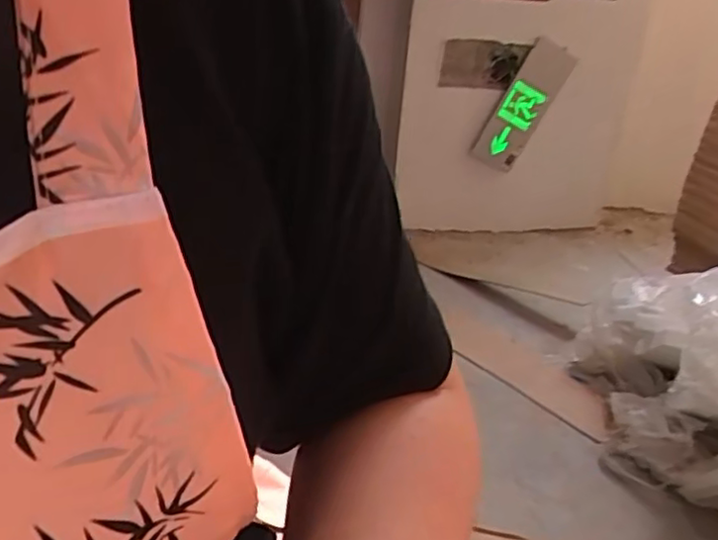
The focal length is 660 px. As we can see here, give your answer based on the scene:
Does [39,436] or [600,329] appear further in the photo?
[600,329]

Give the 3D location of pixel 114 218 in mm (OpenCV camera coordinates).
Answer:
(-68, -14, 182)

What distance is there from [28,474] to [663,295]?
3.591ft

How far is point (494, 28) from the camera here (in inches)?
63.31

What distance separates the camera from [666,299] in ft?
3.54

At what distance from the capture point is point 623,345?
4.080 ft

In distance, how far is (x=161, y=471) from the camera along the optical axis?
19.2cm

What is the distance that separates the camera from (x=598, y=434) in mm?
1133

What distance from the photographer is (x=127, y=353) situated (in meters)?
0.18

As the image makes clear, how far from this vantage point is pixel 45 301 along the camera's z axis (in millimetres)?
175

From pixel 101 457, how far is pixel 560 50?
5.423 feet

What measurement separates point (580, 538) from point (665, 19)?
1.19 m

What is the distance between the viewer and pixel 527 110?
1697 mm

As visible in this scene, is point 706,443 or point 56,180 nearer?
point 56,180

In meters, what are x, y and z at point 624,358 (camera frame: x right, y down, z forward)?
(0.492, 0.164, 1.221)

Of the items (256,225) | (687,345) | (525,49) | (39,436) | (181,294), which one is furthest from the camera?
(525,49)

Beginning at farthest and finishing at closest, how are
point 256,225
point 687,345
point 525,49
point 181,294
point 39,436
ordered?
point 525,49 → point 687,345 → point 256,225 → point 181,294 → point 39,436

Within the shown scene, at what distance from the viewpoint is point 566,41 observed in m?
1.59

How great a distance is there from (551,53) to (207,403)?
161.0cm

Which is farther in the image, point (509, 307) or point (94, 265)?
point (509, 307)

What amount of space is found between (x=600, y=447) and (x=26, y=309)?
1108mm

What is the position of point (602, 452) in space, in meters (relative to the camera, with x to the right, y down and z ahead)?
(0.409, 0.306, 1.107)

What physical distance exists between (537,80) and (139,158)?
1620 mm
